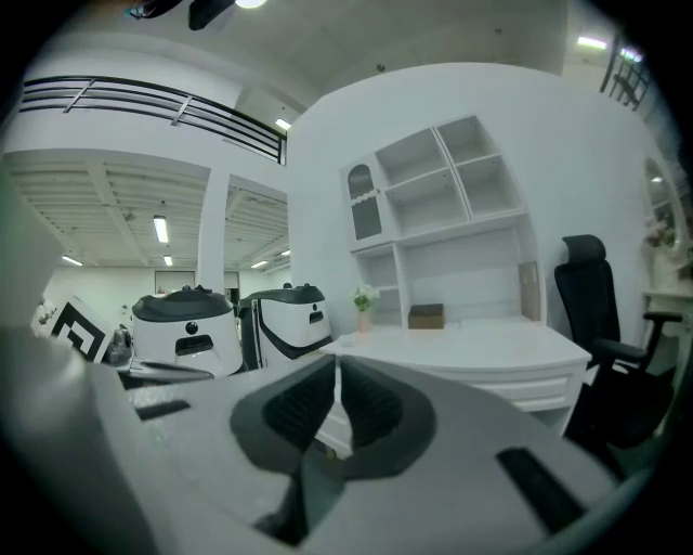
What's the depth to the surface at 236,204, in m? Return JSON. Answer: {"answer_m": 2.014}
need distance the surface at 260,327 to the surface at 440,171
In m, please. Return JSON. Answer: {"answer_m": 1.451}
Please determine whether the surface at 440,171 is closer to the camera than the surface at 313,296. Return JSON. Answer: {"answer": true}
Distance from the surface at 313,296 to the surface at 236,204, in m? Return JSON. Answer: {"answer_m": 1.943}
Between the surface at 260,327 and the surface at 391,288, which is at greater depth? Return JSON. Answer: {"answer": "surface at 260,327"}
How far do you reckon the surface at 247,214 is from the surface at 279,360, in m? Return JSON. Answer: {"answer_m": 2.596}
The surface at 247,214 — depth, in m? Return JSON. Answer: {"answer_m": 2.537}
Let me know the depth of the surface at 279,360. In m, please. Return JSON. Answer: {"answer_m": 0.947}
